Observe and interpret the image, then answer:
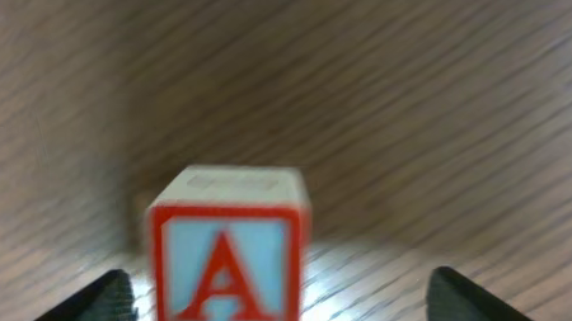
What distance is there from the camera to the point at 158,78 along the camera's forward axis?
0.101m

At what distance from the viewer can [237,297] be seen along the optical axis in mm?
79

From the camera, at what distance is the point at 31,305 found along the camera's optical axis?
0.111 meters

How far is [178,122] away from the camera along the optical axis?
10.3 cm

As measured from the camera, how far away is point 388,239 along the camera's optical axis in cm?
11.1

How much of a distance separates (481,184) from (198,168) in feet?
0.240

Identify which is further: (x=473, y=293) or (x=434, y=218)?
(x=434, y=218)

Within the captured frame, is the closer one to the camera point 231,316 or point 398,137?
point 231,316

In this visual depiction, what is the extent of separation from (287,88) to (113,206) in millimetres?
54

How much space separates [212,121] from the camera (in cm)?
10.3

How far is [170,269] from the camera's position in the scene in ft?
0.254

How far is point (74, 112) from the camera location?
0.101 m

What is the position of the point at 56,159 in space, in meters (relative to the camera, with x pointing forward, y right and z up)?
(0.104, -0.059, 0.000)

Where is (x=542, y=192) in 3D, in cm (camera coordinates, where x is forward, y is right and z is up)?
(11.0, 6.7, -0.8)

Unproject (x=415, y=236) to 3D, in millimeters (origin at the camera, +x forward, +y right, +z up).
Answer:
(111, 34, -20)

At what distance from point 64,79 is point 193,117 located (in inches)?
1.31

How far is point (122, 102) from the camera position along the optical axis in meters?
0.101

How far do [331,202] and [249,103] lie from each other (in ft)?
0.108

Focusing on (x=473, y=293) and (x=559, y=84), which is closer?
(x=473, y=293)

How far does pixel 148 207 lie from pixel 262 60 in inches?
1.89

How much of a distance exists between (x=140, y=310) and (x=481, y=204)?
0.095 meters
